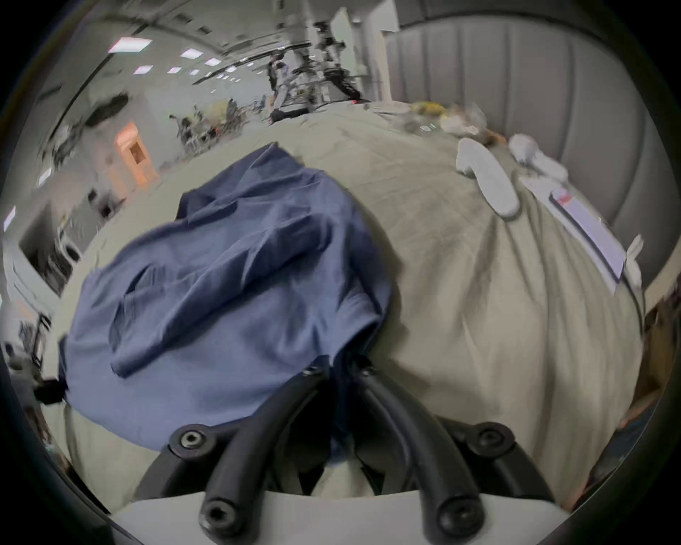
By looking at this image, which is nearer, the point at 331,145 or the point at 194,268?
the point at 194,268

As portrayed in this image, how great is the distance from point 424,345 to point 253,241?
5.52 inches

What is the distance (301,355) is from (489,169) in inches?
10.47

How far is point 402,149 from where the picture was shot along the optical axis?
0.262 meters

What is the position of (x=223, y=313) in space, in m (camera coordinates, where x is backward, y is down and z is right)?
(-0.136, 0.031, -0.090)

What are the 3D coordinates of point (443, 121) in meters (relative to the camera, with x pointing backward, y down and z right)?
(-0.315, -0.325, 0.220)

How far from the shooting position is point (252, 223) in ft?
0.627

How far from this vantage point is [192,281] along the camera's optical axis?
0.153m

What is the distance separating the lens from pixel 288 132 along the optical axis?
41.4 centimetres

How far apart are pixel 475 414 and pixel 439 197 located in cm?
18.8

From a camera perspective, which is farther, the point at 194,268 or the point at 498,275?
the point at 194,268

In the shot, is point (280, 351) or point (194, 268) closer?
point (280, 351)

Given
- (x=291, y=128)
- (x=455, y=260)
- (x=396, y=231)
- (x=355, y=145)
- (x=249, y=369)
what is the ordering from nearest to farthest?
1. (x=249, y=369)
2. (x=455, y=260)
3. (x=396, y=231)
4. (x=355, y=145)
5. (x=291, y=128)

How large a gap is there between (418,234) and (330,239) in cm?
7.0

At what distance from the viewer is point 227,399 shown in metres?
0.099

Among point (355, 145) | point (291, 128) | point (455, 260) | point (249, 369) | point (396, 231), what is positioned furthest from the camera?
point (291, 128)

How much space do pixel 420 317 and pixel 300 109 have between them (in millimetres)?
3953

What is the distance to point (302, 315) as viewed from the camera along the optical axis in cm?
12.6

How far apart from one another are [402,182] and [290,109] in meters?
3.774

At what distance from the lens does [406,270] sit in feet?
0.435

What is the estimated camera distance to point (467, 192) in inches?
7.20

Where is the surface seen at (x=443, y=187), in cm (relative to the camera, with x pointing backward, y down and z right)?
(-19.0, -9.4, 11.3)

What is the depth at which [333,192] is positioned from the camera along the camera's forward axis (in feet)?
0.589
